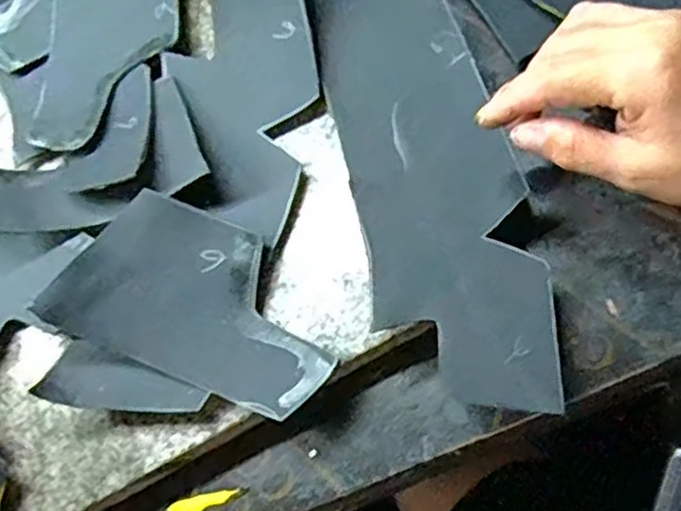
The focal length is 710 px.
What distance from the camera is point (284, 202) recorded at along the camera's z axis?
14.83 inches

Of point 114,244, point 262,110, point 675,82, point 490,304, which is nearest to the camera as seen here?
point 675,82

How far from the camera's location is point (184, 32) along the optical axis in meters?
0.431

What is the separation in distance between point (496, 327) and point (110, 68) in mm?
260

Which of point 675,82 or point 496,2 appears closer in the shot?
point 675,82

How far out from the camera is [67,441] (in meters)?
0.362

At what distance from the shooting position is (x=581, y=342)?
0.331 meters

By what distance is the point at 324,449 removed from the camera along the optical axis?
349mm

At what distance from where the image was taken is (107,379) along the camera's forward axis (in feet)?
1.154

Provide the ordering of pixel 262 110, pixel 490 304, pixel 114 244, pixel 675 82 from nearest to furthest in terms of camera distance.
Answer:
pixel 675 82, pixel 490 304, pixel 114 244, pixel 262 110

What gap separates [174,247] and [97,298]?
42mm

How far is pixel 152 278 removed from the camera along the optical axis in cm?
35.7

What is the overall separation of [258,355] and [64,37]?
0.229 m

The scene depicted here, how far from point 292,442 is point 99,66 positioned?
236 millimetres

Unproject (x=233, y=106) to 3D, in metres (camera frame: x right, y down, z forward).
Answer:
(-0.054, -0.078, 0.399)

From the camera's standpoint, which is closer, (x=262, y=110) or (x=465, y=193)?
(x=465, y=193)

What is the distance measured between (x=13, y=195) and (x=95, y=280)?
0.266 ft

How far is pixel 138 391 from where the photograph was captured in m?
0.347

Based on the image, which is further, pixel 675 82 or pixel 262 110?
pixel 262 110

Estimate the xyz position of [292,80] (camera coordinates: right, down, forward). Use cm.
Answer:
(-2.3, -9.2, 39.3)

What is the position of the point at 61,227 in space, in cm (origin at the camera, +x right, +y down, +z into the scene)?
(-14.1, -1.3, 39.3)

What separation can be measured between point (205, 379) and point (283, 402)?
40 mm

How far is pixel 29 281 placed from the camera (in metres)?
0.393
